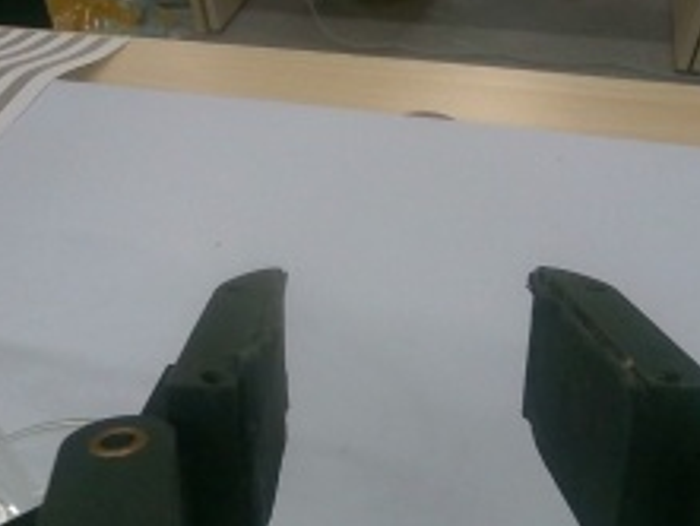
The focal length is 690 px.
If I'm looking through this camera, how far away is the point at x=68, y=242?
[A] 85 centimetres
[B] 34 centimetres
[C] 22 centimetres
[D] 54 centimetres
B
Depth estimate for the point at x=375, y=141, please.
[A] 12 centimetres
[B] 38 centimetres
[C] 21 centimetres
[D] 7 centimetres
B
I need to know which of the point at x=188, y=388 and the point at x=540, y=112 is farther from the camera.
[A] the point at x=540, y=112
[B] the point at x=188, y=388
A
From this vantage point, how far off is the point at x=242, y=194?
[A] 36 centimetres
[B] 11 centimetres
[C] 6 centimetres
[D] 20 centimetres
A
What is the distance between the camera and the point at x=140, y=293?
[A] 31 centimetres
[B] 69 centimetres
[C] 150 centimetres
A
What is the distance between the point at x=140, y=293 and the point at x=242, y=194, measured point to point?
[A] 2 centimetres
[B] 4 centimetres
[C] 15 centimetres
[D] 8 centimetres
D
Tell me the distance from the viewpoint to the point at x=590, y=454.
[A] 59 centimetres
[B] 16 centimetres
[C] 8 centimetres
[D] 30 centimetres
C
